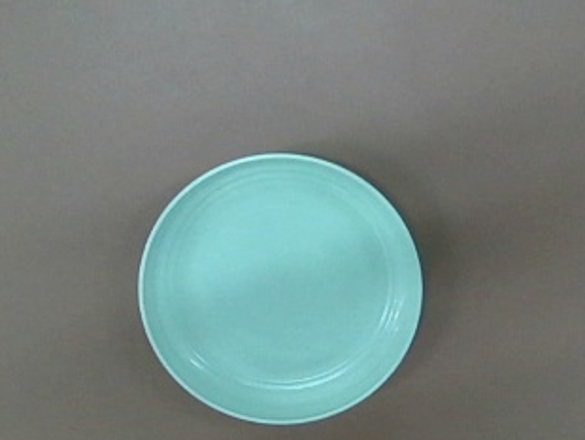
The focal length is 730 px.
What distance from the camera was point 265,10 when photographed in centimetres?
49.6

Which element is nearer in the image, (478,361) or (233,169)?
(233,169)

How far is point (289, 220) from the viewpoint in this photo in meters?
0.523

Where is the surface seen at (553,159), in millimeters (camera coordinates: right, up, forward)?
(188, 43, 514)

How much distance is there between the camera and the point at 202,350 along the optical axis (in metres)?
0.542

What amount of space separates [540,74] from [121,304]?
1.128 feet

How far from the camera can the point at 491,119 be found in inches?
20.02

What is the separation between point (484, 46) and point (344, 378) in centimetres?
25.8

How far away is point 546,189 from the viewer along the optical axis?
1.701ft

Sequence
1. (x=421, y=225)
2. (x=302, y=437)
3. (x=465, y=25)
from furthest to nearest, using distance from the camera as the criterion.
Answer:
(x=302, y=437) > (x=421, y=225) > (x=465, y=25)

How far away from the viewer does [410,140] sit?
0.513m

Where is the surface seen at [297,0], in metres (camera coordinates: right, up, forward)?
(0.004, 0.149, 0.494)

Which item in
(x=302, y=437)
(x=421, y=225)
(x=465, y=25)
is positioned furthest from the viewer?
(x=302, y=437)

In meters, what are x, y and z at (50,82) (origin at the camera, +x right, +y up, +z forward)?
(-0.167, 0.095, 0.511)

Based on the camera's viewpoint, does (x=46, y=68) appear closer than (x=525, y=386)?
Yes

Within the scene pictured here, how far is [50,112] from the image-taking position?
1.692ft

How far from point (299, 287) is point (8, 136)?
0.231 metres

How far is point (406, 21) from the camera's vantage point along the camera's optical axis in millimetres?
495

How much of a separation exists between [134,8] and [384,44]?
171 mm

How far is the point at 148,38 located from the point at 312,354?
0.254m

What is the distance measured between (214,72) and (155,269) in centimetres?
14.3

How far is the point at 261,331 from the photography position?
0.542m

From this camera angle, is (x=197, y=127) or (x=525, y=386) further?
(x=525, y=386)
